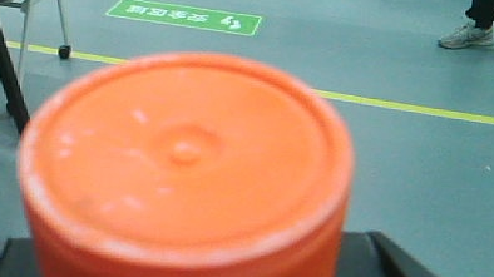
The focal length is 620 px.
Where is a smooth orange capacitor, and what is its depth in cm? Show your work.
Location: (188, 191)
Opposite edges: (34, 240), (340, 240)
Size in the image = 340 − 34 = 306 px
Physical size ≈ 3.8 cm
Distance = focal length × physical size ÷ size in the image = 620 × 3.8 ÷ 306 = 7.7 cm
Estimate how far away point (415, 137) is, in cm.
210.7
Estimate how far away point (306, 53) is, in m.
2.699
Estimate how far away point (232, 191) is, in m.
0.075
